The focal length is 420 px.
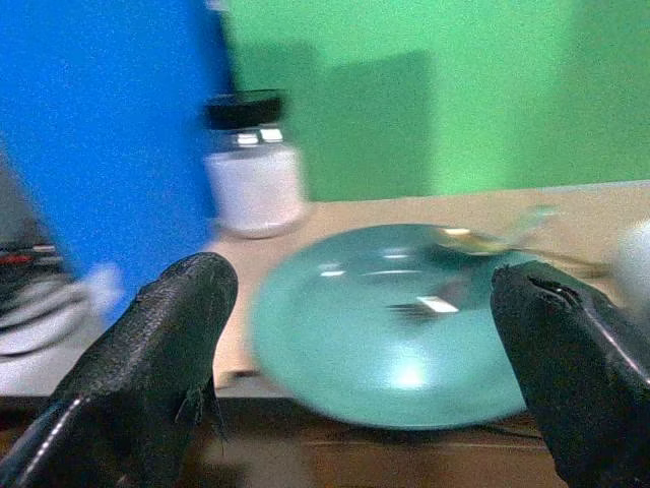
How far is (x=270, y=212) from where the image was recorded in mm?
471

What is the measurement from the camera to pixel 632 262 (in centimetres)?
27.9

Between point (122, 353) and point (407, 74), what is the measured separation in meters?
0.481

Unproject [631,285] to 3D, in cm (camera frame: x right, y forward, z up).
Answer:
(19.9, 27.5, -2.6)

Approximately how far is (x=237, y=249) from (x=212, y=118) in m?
0.142

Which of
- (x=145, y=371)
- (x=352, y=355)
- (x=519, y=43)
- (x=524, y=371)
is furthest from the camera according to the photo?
(x=519, y=43)

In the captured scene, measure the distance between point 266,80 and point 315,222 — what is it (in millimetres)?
177

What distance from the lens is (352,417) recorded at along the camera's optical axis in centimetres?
23.2

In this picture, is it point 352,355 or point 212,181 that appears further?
point 212,181

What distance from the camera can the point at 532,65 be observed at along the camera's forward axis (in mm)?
464

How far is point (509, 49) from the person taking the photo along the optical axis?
0.458m

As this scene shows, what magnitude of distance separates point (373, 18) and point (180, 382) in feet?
1.549

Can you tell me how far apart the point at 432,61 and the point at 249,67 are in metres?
0.210

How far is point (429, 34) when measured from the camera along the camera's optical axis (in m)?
0.455

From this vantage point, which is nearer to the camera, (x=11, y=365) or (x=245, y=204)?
(x=11, y=365)

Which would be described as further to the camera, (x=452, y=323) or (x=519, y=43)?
(x=519, y=43)

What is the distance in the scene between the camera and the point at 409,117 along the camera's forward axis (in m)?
0.500

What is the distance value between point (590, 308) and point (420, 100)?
46.1 cm

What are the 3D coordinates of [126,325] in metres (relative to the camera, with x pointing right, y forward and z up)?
(-0.033, 0.068, -0.013)

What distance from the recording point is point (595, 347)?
0.066 metres

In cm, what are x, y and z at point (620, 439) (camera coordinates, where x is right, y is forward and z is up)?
(4.3, 6.1, -2.9)

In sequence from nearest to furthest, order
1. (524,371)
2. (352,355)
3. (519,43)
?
(524,371) < (352,355) < (519,43)

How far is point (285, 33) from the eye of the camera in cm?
46.4
